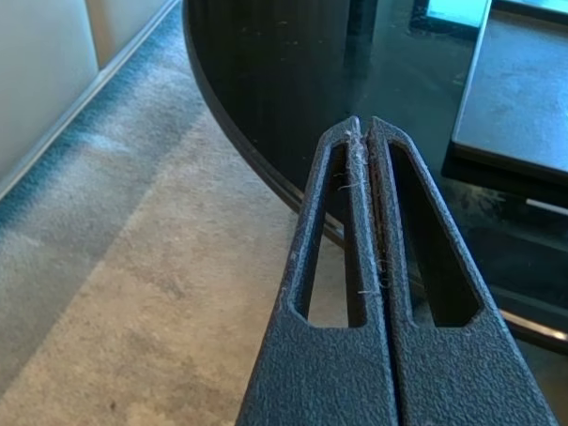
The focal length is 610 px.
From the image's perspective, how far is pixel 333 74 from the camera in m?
0.591

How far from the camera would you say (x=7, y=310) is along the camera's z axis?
0.944m

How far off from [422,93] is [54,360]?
63.6cm

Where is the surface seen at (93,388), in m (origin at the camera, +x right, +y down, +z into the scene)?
(-0.257, 0.238, 0.860)

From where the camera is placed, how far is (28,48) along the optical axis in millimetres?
862

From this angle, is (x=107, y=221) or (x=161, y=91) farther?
(x=161, y=91)

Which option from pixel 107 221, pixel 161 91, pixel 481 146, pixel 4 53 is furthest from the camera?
pixel 161 91

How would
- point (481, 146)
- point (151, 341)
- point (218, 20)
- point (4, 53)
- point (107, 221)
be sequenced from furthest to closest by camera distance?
point (107, 221) > point (151, 341) > point (4, 53) > point (218, 20) > point (481, 146)

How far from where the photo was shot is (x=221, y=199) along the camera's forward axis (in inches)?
42.15

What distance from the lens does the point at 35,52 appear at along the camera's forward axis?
88.4cm

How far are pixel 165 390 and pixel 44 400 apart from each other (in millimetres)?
160

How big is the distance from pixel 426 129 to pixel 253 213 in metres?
0.545

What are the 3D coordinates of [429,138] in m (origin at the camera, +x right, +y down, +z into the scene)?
(0.129, -0.066, 0.534)

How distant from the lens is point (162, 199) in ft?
3.525

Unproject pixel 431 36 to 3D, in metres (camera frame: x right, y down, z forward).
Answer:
(0.156, -0.187, 0.634)

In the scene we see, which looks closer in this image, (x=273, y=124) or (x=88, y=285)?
(x=273, y=124)

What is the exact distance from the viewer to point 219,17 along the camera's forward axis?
641 mm

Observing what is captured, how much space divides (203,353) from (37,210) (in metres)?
0.406

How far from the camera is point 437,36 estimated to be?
2.081 feet

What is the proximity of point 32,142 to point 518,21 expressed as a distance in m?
0.710

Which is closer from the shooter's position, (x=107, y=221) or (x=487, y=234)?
(x=487, y=234)

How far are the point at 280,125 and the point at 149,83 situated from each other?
0.792 metres

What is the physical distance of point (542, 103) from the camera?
22.10 inches
